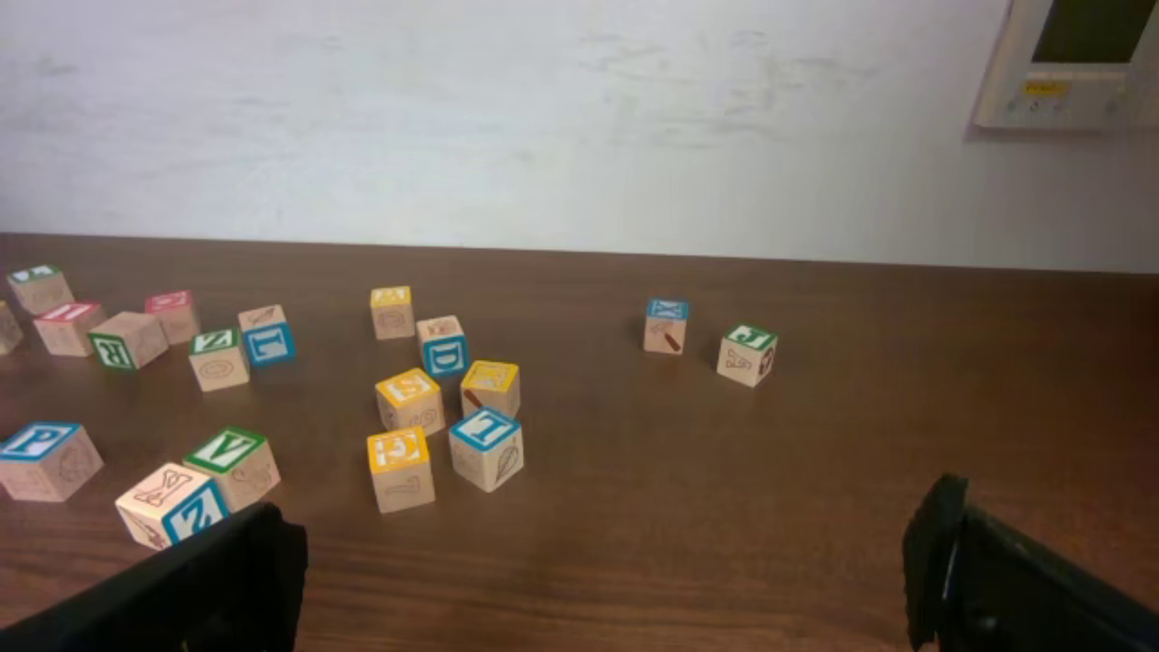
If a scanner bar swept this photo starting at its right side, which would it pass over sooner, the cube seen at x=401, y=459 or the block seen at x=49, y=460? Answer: the cube
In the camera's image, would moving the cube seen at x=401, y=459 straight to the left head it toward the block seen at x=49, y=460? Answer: yes
